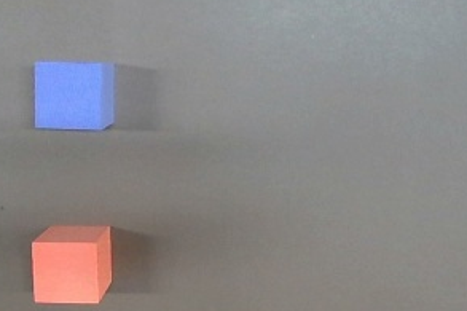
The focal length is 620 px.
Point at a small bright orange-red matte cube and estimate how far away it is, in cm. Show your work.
Pixel: (70, 255)
Edge pixels: (71, 227), (71, 302)
Apparent size = 302 - 227 = 75 px
True size ≈ 7.3 cm
Depth = focal length · true size / apparent size = 620 · 7.3 / 75 = 60.3 cm
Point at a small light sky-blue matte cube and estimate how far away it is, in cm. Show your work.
Pixel: (75, 93)
Edge pixels: (74, 62), (74, 129)
Apparent size = 129 - 62 = 67 px
True size ≈ 6.0 cm
Depth = focal length · true size / apparent size = 620 · 6.0 / 67 = 55.5 cm
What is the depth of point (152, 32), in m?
0.604
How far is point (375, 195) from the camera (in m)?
0.627
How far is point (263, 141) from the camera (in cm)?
62.0
